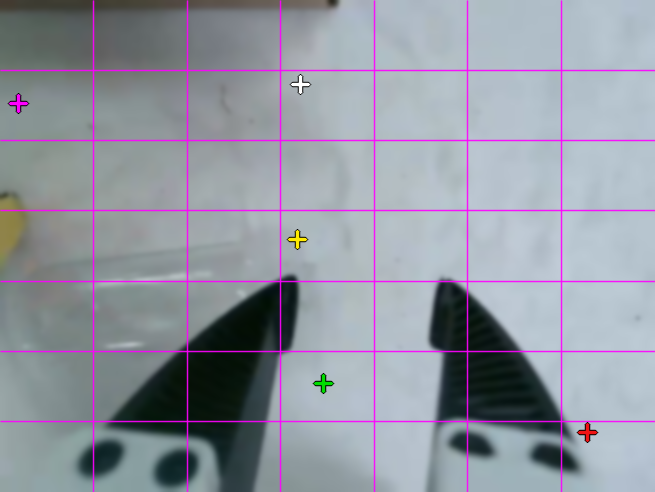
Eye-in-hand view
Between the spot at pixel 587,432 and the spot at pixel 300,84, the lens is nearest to the spot at pixel 300,84.
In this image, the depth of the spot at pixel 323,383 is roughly 21.5 cm.
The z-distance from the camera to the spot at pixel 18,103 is 17.6 cm.
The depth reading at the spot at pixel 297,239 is 19.1 cm.
